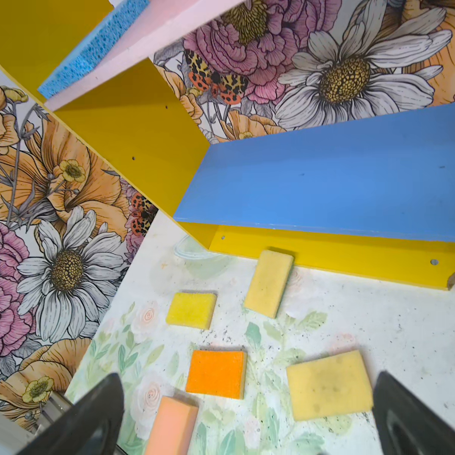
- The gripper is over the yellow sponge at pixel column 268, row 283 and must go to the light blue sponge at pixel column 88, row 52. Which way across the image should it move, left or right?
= left
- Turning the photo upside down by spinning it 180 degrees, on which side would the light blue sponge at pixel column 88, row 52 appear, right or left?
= right
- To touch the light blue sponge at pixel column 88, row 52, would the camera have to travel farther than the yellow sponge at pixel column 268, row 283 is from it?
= no
